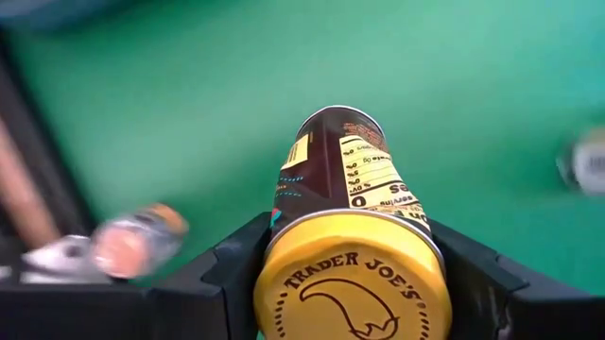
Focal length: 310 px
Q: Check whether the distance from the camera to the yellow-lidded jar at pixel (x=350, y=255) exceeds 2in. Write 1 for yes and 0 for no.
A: 1
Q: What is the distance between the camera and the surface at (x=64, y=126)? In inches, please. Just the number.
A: 9.3
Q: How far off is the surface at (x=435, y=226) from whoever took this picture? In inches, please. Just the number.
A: 3.5
